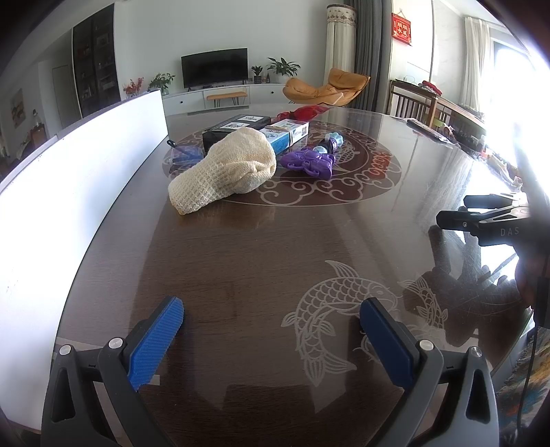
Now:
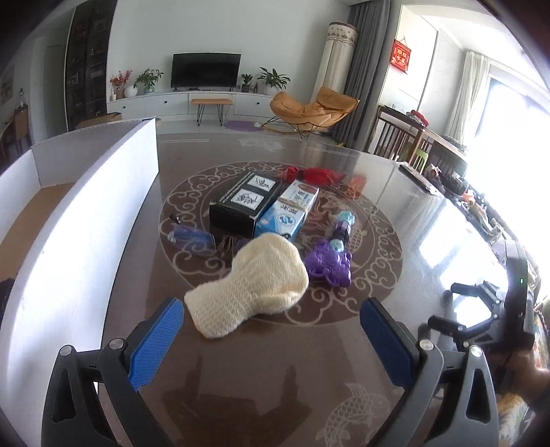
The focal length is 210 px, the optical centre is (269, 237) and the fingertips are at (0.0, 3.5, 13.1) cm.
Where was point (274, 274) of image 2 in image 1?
[239, 147]
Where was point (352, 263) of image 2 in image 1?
[339, 167]
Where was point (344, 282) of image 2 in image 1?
[325, 172]
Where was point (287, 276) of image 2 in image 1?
[251, 148]
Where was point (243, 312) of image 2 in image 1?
[212, 182]
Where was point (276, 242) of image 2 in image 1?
[244, 130]
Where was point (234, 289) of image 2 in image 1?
[204, 163]
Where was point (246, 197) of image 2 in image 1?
[234, 125]
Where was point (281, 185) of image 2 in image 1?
[271, 121]
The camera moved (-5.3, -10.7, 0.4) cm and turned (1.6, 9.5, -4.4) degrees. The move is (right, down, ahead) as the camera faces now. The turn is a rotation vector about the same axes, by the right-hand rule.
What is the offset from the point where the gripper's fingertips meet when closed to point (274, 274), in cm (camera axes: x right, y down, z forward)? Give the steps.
Same point in image 1: (239, 147)
Lens distortion: small
Without the rotation = (239, 147) rotated by (-1.6, -9.5, 4.4) degrees = (210, 147)
Disparity in y = 147 - 274 = -127 px
Pixels from centre = 147 - 237 = -90 px
Depth = (focal length * move down - pixels from centre * move ahead) / disparity = (210 * (-10.7) - (-90) * 0.4) / (-127) = (-2247 - (-36)) / (-127) = -2211 / (-127) = 17.4 cm
Right of the camera = (x - centre x) * depth / focal length = (274 - 269) * 17.4 / 210 = 0.4 cm
Down from the camera = (y - centre y) * depth / focal length = (274 - 237) * 17.4 / 210 = 3.1 cm
Offset = (right, down, depth) - fingertips = (0.4, 3.1, 17.4) - (0.0, 3.5, 13.1) = (0.4, -0.4, 4.3) cm
Between the fingers? no
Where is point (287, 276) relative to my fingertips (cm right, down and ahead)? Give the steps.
Same point in image 1: (251, 148)
Lens distortion: small
Without the rotation = (251, 148) rotated by (-1.6, -9.5, 4.4) degrees = (222, 150)
Disparity in y = 150 - 276 = -126 px
Pixels from centre = 150 - 237 = -87 px
Depth = (focal length * move down - pixels from centre * move ahead) / disparity = (210 * (-10.7) - (-87) * 0.4) / (-126) = (-2247 - (-34.8)) / (-126) = -2212.2 / (-126) = 17.6 cm
Right of the camera = (x - centre x) * depth / focal length = (287 - 269) * 17.6 / 210 = 1.5 cm
Down from the camera = (y - centre y) * depth / focal length = (276 - 237) * 17.6 / 210 = 3.3 cm
Offset = (right, down, depth) - fingertips = (1.5, 3.3, 17.6) - (0.0, 3.5, 13.1) = (1.5, -0.2, 4.5) cm
Between the fingers? no
